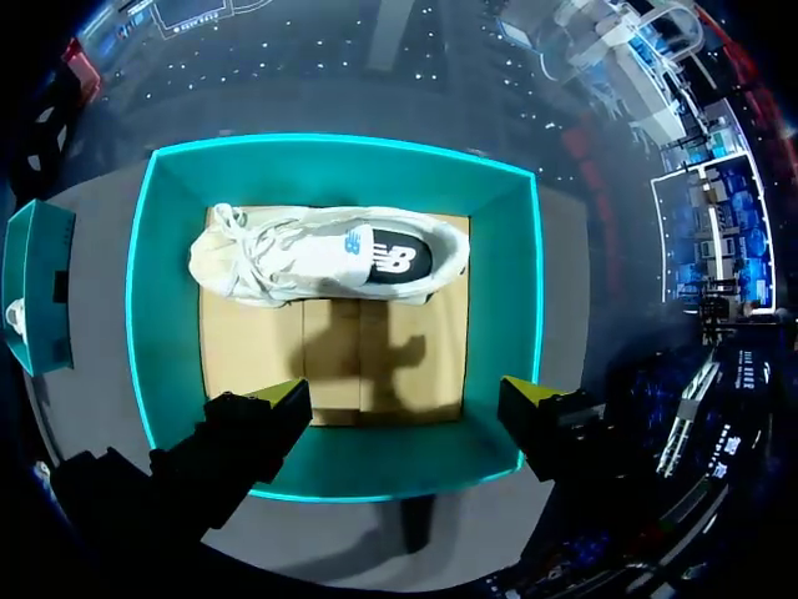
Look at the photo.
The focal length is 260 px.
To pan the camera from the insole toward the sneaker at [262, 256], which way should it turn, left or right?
Left.
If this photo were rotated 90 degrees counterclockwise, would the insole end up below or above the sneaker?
Above.
